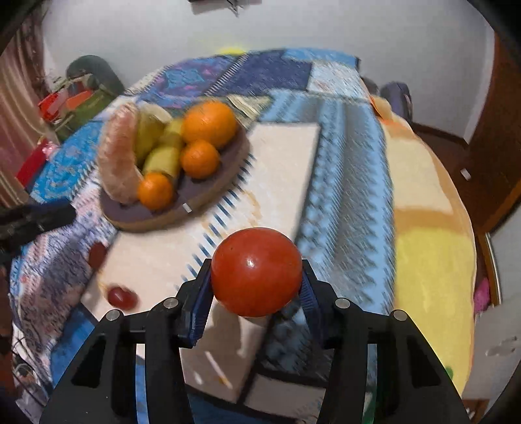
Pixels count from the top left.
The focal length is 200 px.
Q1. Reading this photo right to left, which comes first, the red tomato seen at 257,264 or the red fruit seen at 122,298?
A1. the red tomato

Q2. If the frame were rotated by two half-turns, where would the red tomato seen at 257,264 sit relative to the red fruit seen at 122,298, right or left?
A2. right

